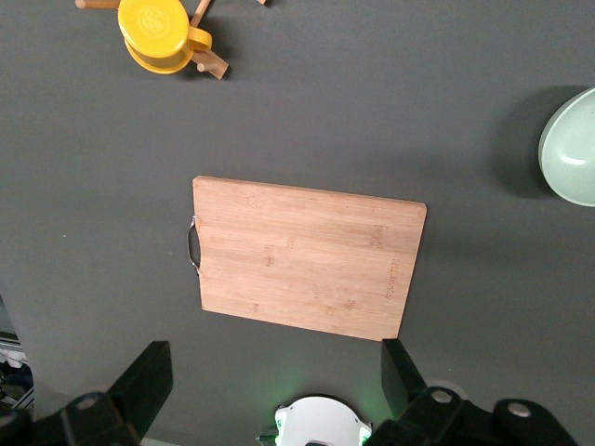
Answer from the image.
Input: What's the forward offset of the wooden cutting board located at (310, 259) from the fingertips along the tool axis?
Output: Still 37.6 centimetres.
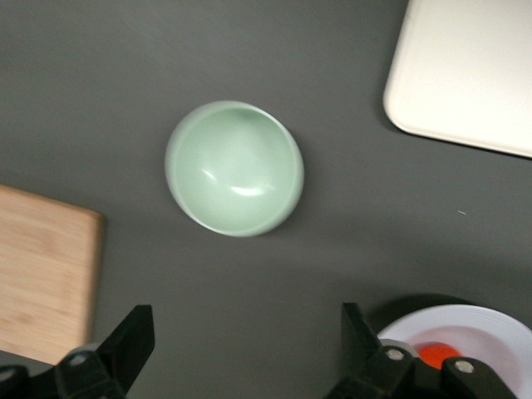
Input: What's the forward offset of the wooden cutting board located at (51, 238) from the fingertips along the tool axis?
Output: Still 24.4 centimetres.
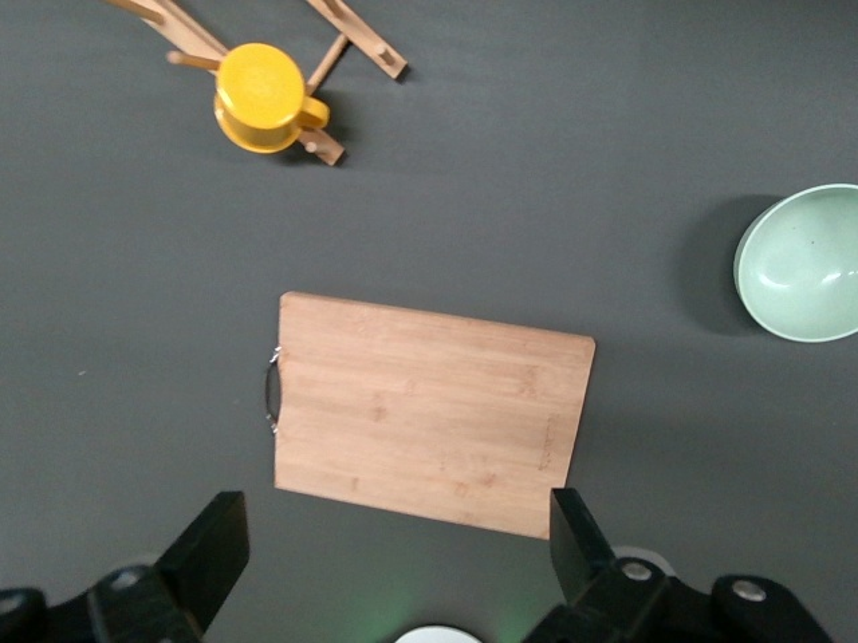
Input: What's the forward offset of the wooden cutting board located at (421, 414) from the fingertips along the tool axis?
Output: Still 39.7 centimetres.
